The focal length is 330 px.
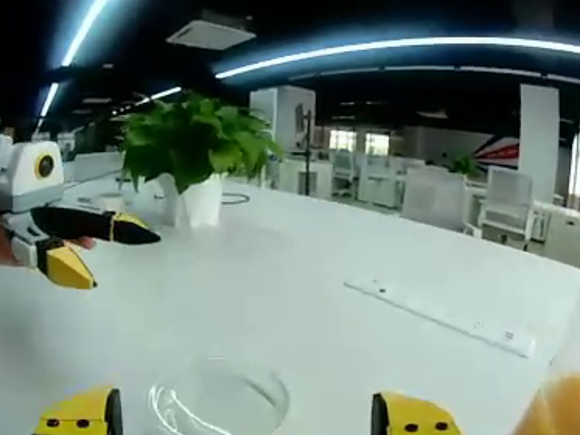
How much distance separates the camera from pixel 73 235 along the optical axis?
0.956ft

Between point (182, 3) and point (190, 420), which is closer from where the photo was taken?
point (190, 420)

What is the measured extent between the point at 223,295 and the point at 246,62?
5.222 m

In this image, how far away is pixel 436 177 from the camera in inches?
100.21

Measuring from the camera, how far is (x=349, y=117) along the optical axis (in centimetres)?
532.3

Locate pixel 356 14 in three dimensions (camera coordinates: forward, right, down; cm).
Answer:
(327.5, 83.7, -237.4)

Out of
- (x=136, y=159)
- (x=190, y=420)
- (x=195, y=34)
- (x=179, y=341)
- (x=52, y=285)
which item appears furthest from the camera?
(x=195, y=34)

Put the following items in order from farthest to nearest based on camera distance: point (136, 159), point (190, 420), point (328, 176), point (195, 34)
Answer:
point (328, 176)
point (195, 34)
point (136, 159)
point (190, 420)

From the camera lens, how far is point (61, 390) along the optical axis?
19.9cm

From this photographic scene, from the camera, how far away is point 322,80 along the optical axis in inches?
214.14

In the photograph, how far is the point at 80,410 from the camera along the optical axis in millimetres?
69

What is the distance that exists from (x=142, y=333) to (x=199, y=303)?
9.7 centimetres

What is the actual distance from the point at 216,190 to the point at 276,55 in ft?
15.076

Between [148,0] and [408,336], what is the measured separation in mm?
4074

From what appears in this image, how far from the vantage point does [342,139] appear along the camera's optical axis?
538.9cm

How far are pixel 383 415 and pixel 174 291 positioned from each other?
1.259 feet

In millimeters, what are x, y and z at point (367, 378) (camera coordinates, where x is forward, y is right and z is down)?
(274, 76, 147)

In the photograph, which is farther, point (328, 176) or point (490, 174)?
point (328, 176)

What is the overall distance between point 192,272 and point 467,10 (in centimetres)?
371.7

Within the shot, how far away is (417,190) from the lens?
259.1 cm

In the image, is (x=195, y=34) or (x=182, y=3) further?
(x=195, y=34)

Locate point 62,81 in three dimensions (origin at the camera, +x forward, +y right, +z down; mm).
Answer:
(4412, -3891, -2504)

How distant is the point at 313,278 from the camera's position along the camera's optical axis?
1.654ft
